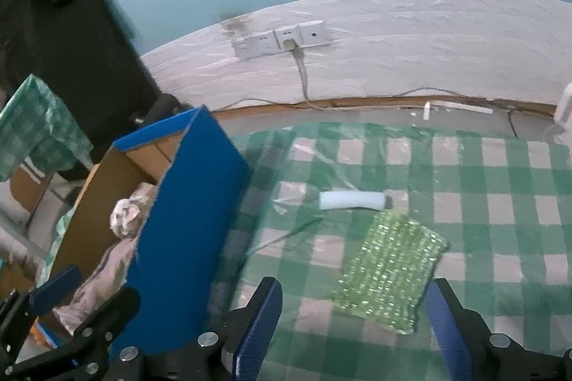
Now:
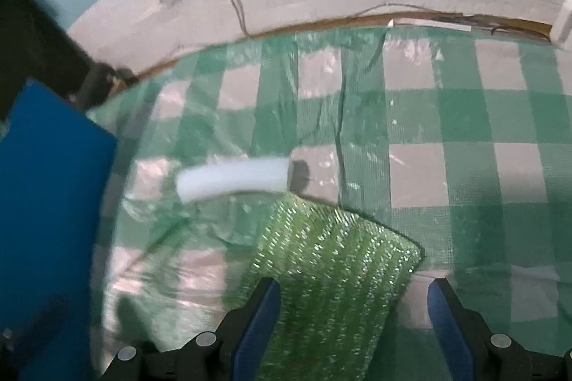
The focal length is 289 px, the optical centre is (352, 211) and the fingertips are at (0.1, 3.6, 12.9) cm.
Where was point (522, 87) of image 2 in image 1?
[505, 165]
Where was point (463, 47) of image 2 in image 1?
[476, 142]
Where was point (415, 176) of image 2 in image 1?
[446, 208]
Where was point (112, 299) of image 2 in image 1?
[257, 260]
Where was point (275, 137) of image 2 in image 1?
[374, 182]
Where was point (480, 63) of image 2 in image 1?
[483, 151]
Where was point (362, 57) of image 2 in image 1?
[422, 145]
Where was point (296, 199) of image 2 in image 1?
[387, 214]
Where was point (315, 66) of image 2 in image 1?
[396, 147]
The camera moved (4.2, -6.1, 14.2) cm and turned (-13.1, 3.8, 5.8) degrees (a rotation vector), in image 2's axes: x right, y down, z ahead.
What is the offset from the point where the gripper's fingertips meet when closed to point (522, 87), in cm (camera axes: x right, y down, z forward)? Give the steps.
Match in image 1: (505, 165)
Lens distortion: too large to triangulate
Depth ≈ 14.4 cm
Right of the camera ≈ 10.5 cm
Down from the camera ≈ -7.7 cm
Offset = (right, down, depth) - fingertips = (10.5, -7.7, 14.4) - (0.1, 3.6, 12.9) = (10.4, -11.3, 1.5) cm
Is that point where the fingertips would close? no
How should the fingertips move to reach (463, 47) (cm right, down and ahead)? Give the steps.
Match in image 1: (476, 142)
Lens distortion: too large to triangulate
Depth ≈ 15.1 cm
Right of the camera ≈ 7.0 cm
Down from the camera ≈ -10.4 cm
Offset = (right, down, depth) - fingertips = (7.0, -10.4, 15.1) - (0.1, 3.6, 12.9) = (6.9, -14.0, 2.2) cm
Is that point where the fingertips would close? no
